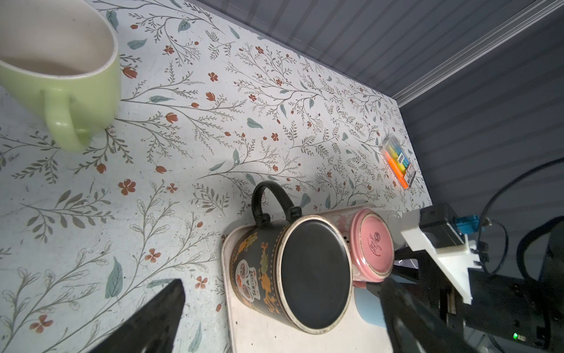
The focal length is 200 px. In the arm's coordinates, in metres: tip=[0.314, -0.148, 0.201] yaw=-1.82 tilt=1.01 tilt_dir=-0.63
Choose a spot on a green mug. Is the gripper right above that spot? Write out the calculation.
Green mug: pixel (76, 91)
Going straight down, the gripper lands at: (199, 283)
Gap right in the image ≈ -0.132 m
Gap up in the image ≈ 0.129 m
Image right, in the arm's axes = (cos(yaw), sin(yaw)) = (cos(-1.82), sin(-1.82)) = (-0.247, -0.969)
Image up, in the arm's axes = (-sin(yaw), cos(yaw)) = (0.969, -0.247)
Move = gap right × image right + gap up × image up = -0.132 × (-0.247, -0.969) + 0.129 × (0.969, -0.247) = (0.158, 0.096) m
New position = tip + move = (0.314, -0.148) + (0.158, 0.096) = (0.472, -0.052) m
Distance to move = √(0.158² + 0.096²) = 0.185 m
Lined up (within 0.02 m)? 0.185 ≥ 0.02, so no
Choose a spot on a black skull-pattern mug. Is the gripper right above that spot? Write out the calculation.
Black skull-pattern mug: pixel (314, 272)
Going straight down, the gripper lands at: (199, 283)
Gap right in the image ≈ 0.085 m
Gap up in the image ≈ 0.009 m
Image right, in the arm's axes = (cos(yaw), sin(yaw)) = (cos(-1.82), sin(-1.82)) = (-0.247, -0.969)
Image up, in the arm's axes = (-sin(yaw), cos(yaw)) = (0.969, -0.247)
Move = gap right × image right + gap up × image up = 0.085 × (-0.247, -0.969) + 0.009 × (0.969, -0.247) = (-0.012, -0.085) m
New position = tip + move = (0.314, -0.148) + (-0.012, -0.085) = (0.302, -0.233) m
Distance to move = √((-0.012)² + (-0.085)²) = 0.086 m
Lined up (within 0.02 m)? 0.086 ≥ 0.02, so no
